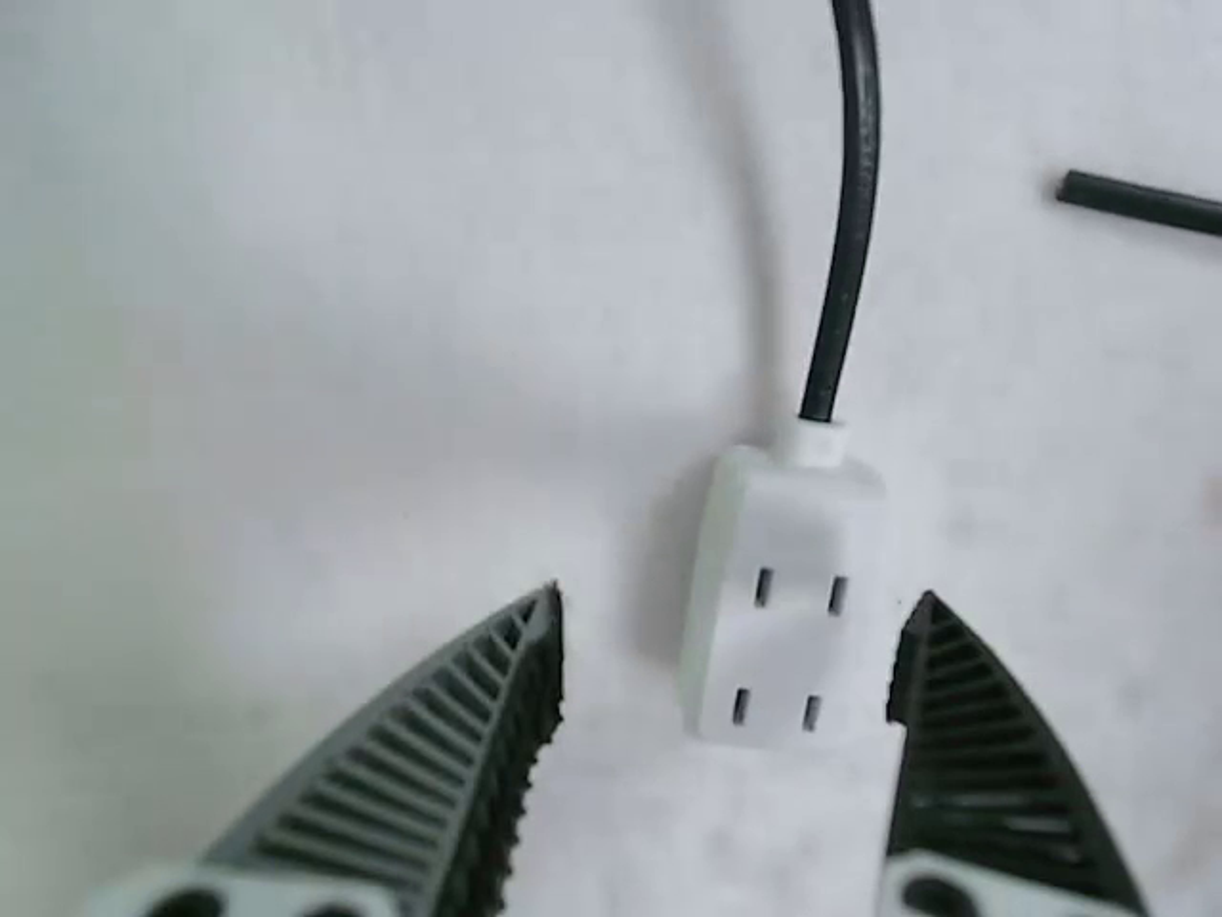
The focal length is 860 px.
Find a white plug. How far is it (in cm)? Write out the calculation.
Position in the image: (787, 554)
Opposite edges: (761, 746), (811, 423)
Apparent span = sqrt((811 - 761)^2 + (746 - 423)^2) = 327 px
Real span ≈ 5.4 cm
Depth = focal length * real span / apparent span = 860 * 5.4 / 327 = 14.2 cm
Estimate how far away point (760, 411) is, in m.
0.147
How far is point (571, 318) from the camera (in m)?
0.145
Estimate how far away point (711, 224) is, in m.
0.140
